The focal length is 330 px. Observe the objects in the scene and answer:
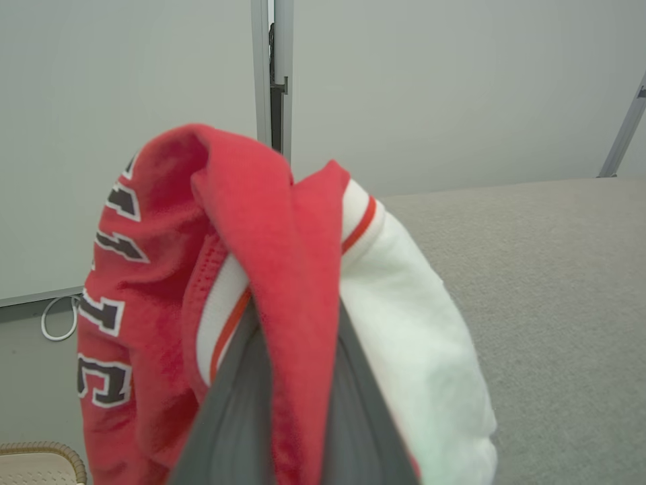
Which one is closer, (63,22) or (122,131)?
(63,22)

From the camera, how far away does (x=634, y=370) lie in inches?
9.66

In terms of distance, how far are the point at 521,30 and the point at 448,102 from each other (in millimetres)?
222

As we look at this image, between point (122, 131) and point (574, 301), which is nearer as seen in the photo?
point (574, 301)

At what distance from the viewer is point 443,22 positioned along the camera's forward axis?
69.4 centimetres

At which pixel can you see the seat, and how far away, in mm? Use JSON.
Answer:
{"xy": [577, 269], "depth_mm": 353}

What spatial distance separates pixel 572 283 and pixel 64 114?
0.78 m

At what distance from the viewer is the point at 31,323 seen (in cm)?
70.8

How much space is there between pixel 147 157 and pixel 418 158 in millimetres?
847

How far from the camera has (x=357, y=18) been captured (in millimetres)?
636

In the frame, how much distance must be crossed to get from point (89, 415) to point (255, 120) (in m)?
0.64

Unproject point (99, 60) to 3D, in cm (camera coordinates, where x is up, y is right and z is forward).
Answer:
(31.3, -38.3, 52.2)

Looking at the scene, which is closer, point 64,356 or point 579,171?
point 64,356

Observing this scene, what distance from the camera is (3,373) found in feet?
1.96

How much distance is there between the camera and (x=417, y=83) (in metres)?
0.75

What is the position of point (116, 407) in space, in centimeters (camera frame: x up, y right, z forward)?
(-6.3, -7.9, 11.9)

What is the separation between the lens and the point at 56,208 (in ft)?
2.01

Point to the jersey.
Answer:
[247,222]

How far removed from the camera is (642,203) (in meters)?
0.51
